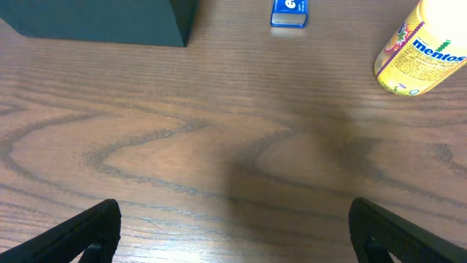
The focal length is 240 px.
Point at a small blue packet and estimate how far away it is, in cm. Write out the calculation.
Location: (289, 15)
Edge pixels: (271, 13), (307, 13)
Apparent size = 307 - 271 = 36 px
Physical size: about 3.7 cm
Depth = focal length * physical size / apparent size = 240 * 3.7 / 36 = 24.7 cm
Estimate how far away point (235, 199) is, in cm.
19.8
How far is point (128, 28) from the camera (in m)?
0.243
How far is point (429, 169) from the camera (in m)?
0.199
